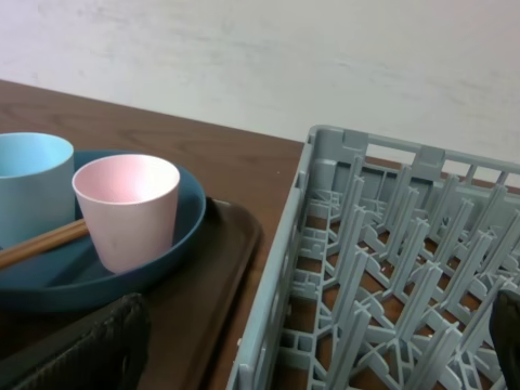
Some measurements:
Prompt: Pushing the pink cup @ (x=126, y=183) in a straight line until it touches the light-blue cup @ (x=20, y=161): which way does the pink cup @ (x=126, y=183) travel in the camera's view, right or left?
Response: Left

Prompt: Starting at the light-blue cup @ (x=20, y=161) and applying the offset to the pink cup @ (x=126, y=183) twice, on which side of the pink cup @ (x=126, y=183) do you land, right or left?
Response: Right

Prompt: As a diptych made by cutting this image in two, which panel omits the part of the dark-blue plate @ (x=88, y=286), right or left?
Response: Right

